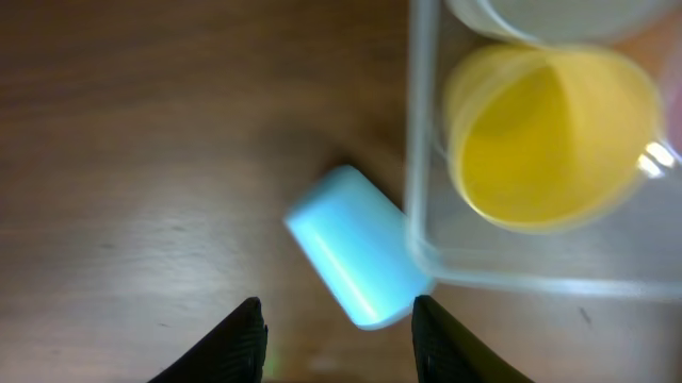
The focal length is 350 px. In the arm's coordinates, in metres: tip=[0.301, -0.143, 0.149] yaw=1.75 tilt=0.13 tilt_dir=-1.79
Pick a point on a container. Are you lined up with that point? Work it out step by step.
Container: pixel (612, 256)
Spot straight below the gripper: (368, 151)
Offset right in the picture: about 0.183 m
Offset up in the picture: about -0.073 m
Picture right, in the arm's axes = (cos(yaw), sin(yaw)) = (cos(1.75), sin(1.75)) = (-0.178, 0.984)
Picture up, in the arm's axes = (-sin(yaw), cos(yaw)) = (-0.984, -0.178)
Move = offset right * picture right + offset up * picture up = 0.183 * (-0.178, 0.984) + (-0.073) * (-0.984, -0.178) = (0.039, 0.193) m
New position = tip + move = (0.301, -0.143) + (0.039, 0.193) = (0.340, 0.050) m
Length of the move = sqrt(0.039^2 + 0.193^2) = 0.197 m
Lined up (within 0.02 m)? 0.197 >= 0.02, so no
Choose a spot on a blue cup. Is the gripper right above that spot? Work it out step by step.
Blue cup: pixel (344, 221)
Spot straight below the gripper: (368, 151)
Offset right in the picture: about -0.010 m
Offset up in the picture: about -0.027 m
Picture right, in the arm's axes = (cos(yaw), sin(yaw)) = (cos(1.75), sin(1.75)) = (-0.178, 0.984)
Picture up, in the arm's axes = (-sin(yaw), cos(yaw)) = (-0.984, -0.178)
Move = offset right * picture right + offset up * picture up = -0.010 * (-0.178, 0.984) + (-0.027) * (-0.984, -0.178) = (0.028, -0.005) m
New position = tip + move = (0.301, -0.143) + (0.028, -0.005) = (0.329, -0.148) m
Length of the move = sqrt(0.028^2 + (-0.005)^2) = 0.028 m
Lined up (within 0.02 m)? 0.028 >= 0.02, so no
